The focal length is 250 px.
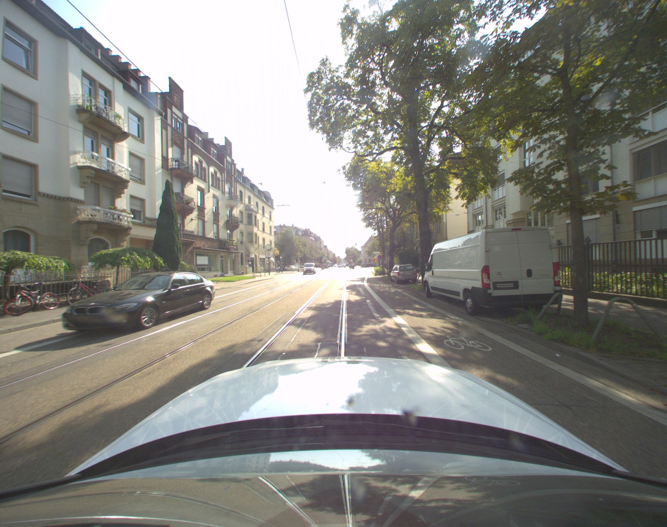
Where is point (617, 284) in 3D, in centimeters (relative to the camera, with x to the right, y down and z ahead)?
(956, 77, 853)

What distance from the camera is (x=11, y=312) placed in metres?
8.20

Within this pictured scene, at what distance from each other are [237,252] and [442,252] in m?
33.9

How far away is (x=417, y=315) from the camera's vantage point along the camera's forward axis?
7.36m

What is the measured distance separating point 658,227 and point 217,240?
3826 cm

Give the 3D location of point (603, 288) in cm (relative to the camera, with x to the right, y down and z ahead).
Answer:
(932, 90, 876)

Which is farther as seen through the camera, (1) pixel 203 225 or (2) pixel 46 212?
(1) pixel 203 225

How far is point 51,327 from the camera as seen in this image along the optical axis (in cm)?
693

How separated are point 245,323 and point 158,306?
2470mm

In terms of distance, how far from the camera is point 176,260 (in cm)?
1709

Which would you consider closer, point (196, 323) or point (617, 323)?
point (617, 323)

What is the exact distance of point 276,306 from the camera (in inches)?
362

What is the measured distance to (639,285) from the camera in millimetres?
7774

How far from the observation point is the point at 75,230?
1567 centimetres

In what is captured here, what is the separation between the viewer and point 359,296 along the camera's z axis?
38.2 ft

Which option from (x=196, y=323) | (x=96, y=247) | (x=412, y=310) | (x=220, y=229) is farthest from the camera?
(x=220, y=229)

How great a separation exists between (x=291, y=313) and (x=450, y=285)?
18.4 ft

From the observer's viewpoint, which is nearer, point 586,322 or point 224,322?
point 586,322

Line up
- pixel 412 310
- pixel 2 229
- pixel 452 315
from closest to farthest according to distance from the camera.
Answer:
1. pixel 452 315
2. pixel 412 310
3. pixel 2 229

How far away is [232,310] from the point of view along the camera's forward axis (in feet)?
28.5

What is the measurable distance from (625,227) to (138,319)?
21555 millimetres

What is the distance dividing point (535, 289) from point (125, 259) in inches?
721

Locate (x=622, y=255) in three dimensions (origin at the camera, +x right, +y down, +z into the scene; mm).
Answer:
(15206, -360, 13350)
